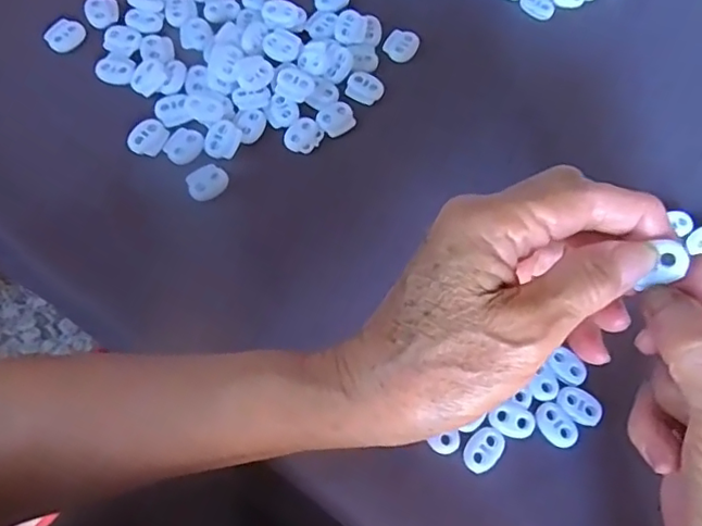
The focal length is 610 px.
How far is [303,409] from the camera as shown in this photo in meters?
0.21

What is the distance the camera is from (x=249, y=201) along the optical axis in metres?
0.35

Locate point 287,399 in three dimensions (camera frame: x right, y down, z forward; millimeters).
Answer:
(-22, 47, 210)

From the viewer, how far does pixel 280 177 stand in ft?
1.17

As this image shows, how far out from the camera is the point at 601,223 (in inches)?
8.43

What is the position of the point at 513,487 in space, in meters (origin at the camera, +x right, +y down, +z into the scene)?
(0.077, 0.106, 0.286)

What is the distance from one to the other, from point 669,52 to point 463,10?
133 millimetres

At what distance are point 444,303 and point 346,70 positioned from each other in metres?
0.21

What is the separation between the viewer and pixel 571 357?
30.8 centimetres

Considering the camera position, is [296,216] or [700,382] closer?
[700,382]

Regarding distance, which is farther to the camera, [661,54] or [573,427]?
[661,54]

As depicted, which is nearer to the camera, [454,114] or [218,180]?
[218,180]

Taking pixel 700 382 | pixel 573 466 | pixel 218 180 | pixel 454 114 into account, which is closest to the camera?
pixel 700 382

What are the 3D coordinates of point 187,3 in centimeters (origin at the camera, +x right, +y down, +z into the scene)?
(-10.2, -16.2, 38.0)

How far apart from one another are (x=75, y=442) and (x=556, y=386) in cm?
22.0

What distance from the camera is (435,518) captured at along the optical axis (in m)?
0.28

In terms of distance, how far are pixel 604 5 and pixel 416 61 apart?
5.32 inches

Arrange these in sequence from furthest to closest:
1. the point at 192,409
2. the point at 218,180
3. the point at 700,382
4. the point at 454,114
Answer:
1. the point at 454,114
2. the point at 218,180
3. the point at 192,409
4. the point at 700,382

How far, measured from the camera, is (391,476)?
0.951 ft

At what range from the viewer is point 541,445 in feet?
0.96

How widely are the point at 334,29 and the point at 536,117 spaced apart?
135mm

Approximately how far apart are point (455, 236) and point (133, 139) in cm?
21.9

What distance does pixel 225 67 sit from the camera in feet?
1.15
